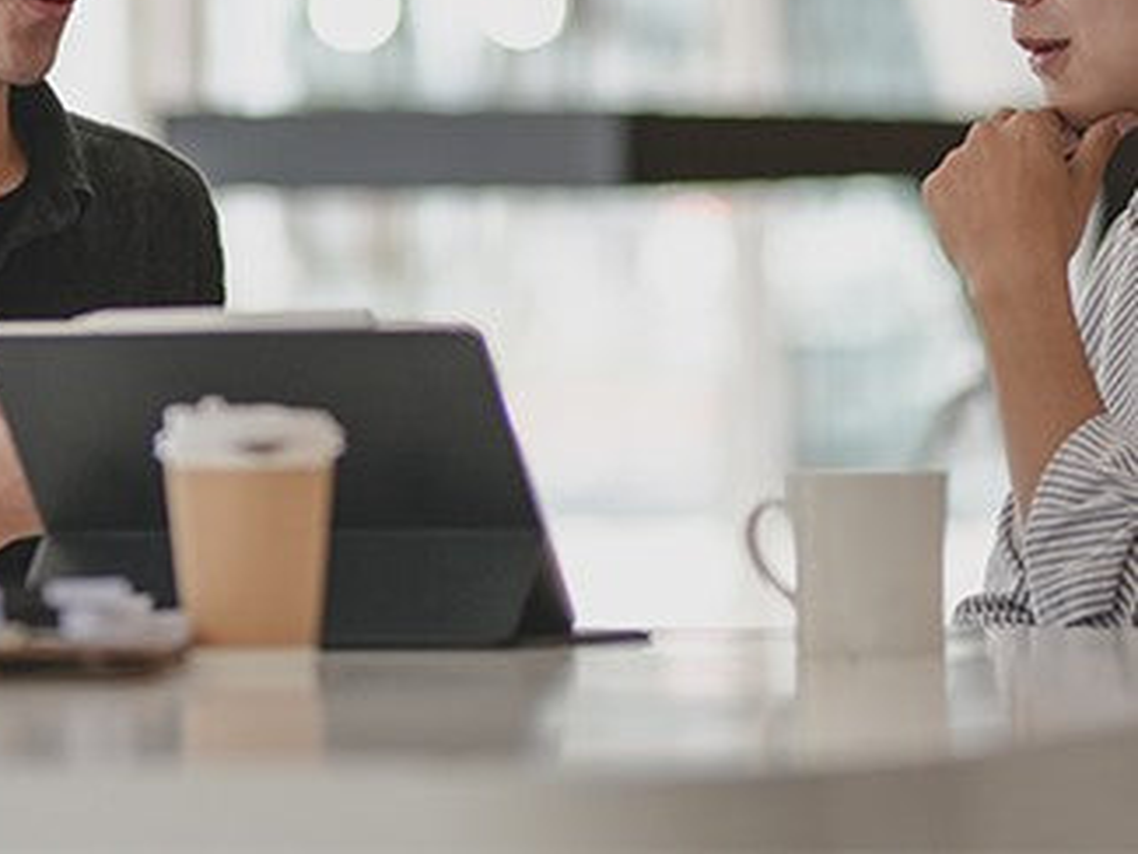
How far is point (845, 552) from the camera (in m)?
3.80
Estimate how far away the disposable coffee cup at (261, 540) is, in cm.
366.5
